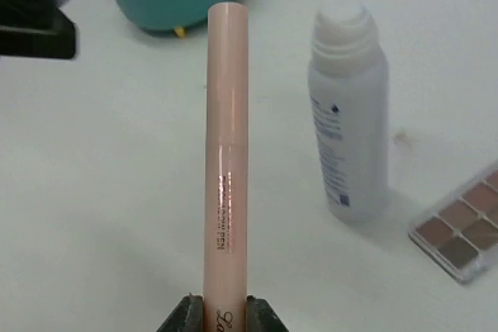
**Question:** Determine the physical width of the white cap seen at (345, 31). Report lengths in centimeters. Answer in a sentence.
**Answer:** Measured across, the white cap seen at (345, 31) comes to 3.2 cm.

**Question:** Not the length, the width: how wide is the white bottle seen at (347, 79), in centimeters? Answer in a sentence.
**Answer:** The span of the white bottle seen at (347, 79) from edge to edge is 4.1 cm.

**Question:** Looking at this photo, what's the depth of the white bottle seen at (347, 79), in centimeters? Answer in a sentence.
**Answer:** The white bottle seen at (347, 79) is at a depth of 25.2 cm.

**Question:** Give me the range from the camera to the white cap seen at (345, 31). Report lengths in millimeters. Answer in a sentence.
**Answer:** The white cap seen at (345, 31) has a depth from the camera of 237 mm.

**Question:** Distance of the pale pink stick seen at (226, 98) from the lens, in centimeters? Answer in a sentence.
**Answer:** The pale pink stick seen at (226, 98) is at a depth of 14.8 cm.

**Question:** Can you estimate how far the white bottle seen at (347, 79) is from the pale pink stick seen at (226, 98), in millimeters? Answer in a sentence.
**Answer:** The 3D distance between the pale pink stick seen at (226, 98) and the white bottle seen at (347, 79) comes to 126 mm.

